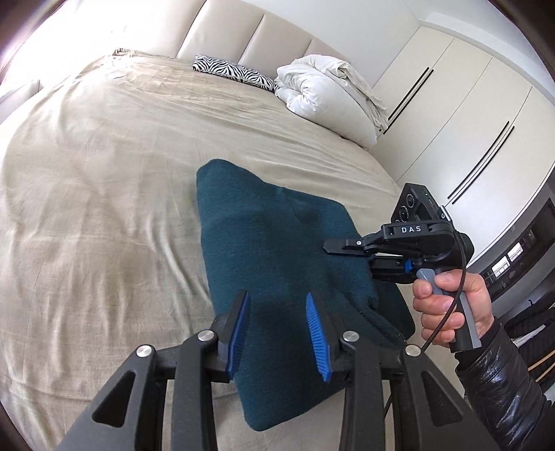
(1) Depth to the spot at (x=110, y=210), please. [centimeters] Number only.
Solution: 18.1
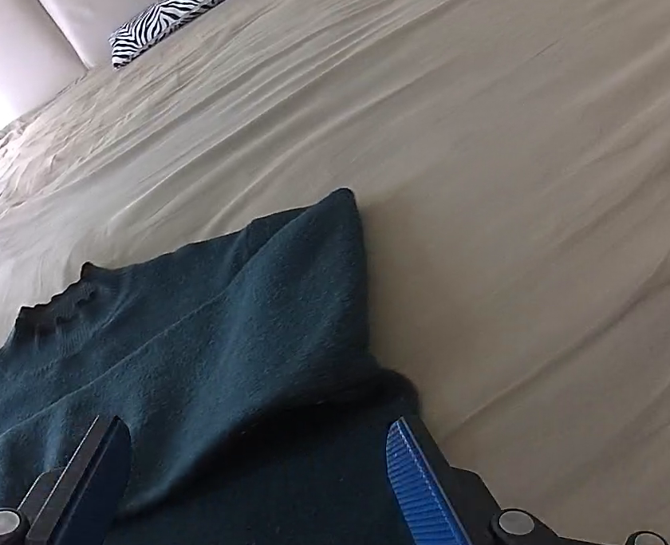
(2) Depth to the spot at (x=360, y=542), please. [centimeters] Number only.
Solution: 17.6
